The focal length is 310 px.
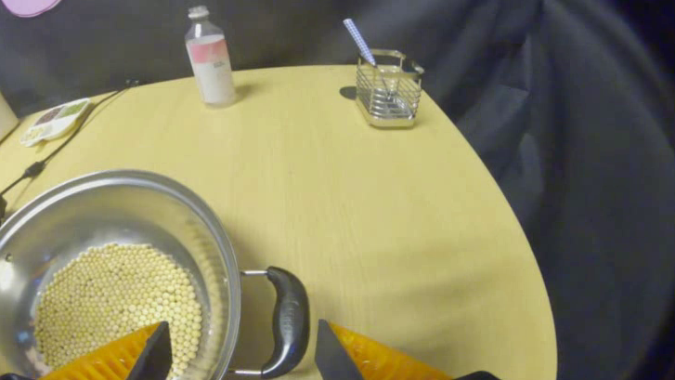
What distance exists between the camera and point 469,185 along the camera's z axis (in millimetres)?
358

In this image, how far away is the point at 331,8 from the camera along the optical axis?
1.607 ft

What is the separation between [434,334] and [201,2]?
0.662 m

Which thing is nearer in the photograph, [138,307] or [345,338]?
[345,338]

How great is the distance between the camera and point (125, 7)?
0.376 meters

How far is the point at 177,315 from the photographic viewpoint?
0.201m

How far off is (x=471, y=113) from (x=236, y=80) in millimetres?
593

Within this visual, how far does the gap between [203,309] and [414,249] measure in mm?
203

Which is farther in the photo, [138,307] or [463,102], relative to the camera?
[463,102]

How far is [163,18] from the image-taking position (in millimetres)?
427

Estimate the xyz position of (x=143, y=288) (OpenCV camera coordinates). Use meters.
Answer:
(-0.170, 0.102, 0.214)

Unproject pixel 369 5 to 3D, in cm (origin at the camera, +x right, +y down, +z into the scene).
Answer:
(9.8, -40.8, 49.0)

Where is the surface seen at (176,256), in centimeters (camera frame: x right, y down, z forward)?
(-14.2, 6.9, 23.4)

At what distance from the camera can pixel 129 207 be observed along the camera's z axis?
22.3 cm

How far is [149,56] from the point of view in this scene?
487 mm

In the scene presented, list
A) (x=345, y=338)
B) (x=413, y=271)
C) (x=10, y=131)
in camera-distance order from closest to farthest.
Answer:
1. (x=345, y=338)
2. (x=413, y=271)
3. (x=10, y=131)

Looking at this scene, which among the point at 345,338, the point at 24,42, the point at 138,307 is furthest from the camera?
the point at 24,42

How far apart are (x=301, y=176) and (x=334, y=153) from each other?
0.203 feet

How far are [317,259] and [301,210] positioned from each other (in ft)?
0.216

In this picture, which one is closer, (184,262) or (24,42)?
(184,262)

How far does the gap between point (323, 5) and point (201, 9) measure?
0.822 feet

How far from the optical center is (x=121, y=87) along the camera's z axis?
0.524 meters

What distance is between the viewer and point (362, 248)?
27.9 centimetres
